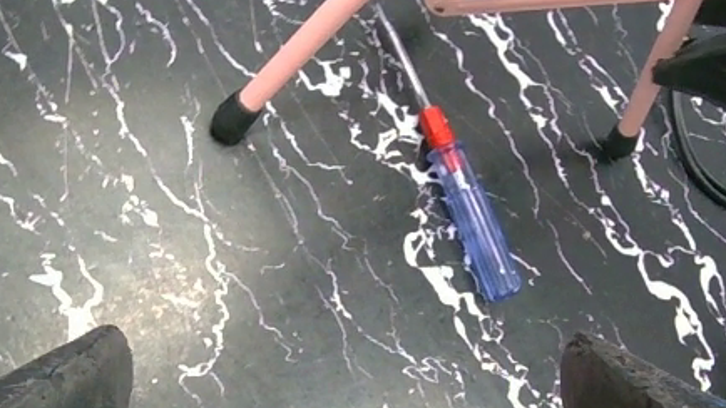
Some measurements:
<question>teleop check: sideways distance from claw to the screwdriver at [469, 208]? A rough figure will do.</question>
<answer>right by 7 centimetres</answer>
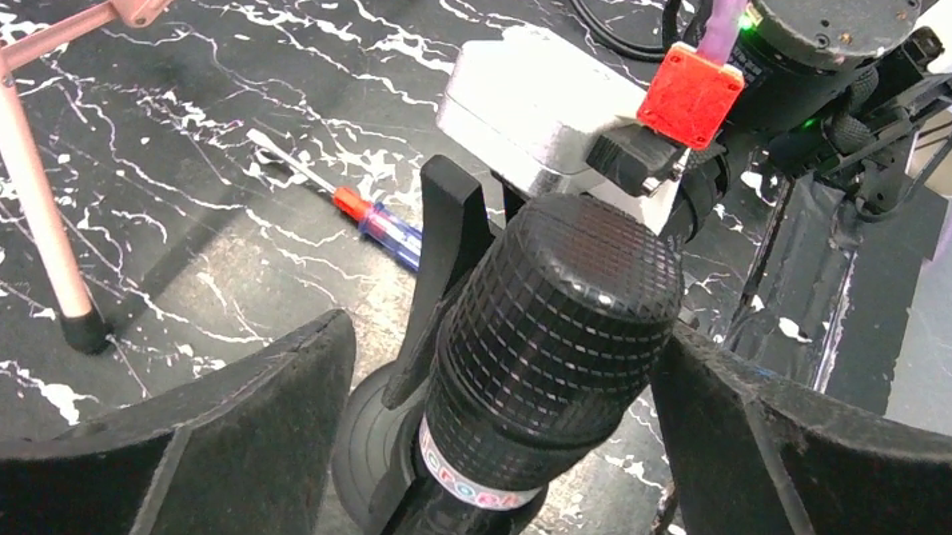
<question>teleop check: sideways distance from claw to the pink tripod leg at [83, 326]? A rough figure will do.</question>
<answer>left by 24 centimetres</answer>
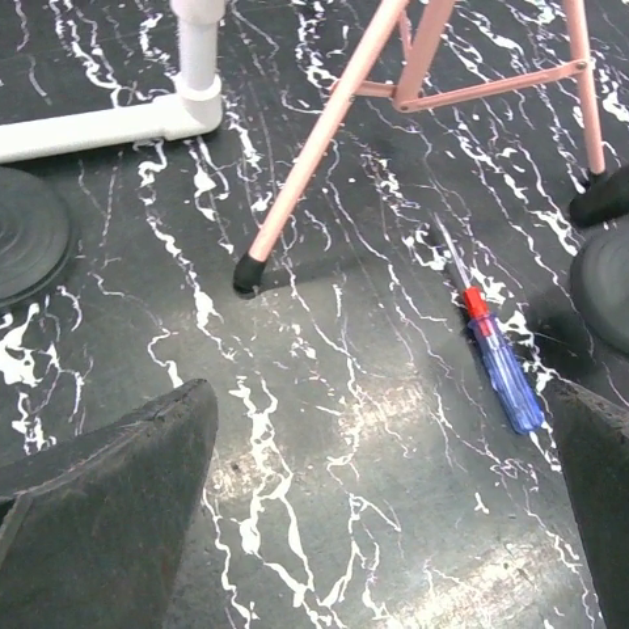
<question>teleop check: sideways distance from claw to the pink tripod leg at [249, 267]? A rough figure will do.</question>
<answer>left by 10 centimetres</answer>
